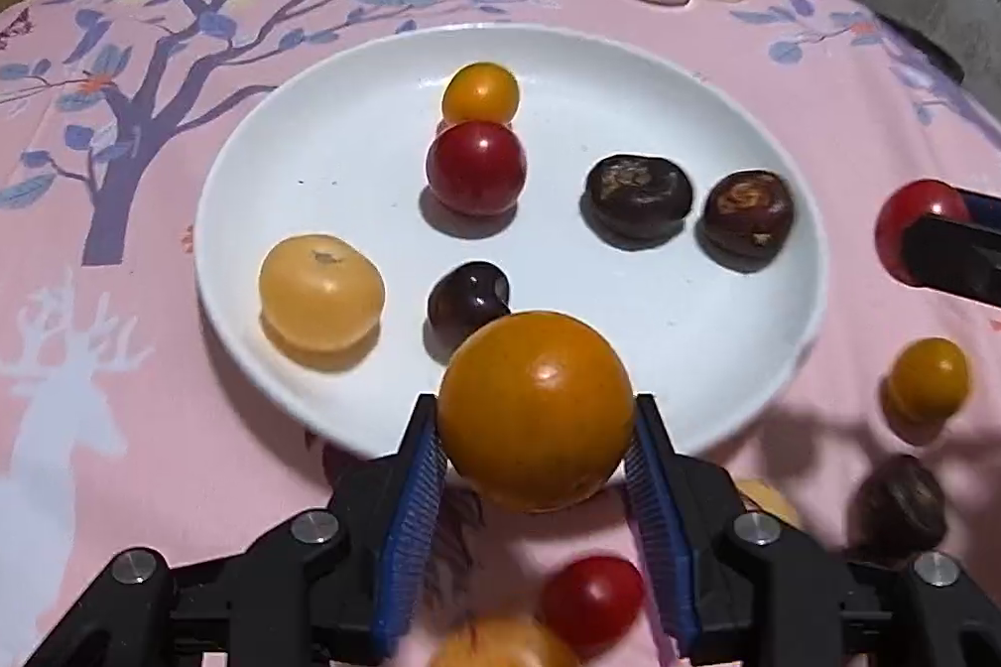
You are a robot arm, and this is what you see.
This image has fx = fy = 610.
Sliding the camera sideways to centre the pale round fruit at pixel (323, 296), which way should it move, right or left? left
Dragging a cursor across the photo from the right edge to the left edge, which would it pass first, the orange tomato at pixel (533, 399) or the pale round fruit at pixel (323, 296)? the orange tomato
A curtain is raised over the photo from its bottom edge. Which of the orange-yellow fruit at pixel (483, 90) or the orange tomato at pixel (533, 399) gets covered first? the orange tomato
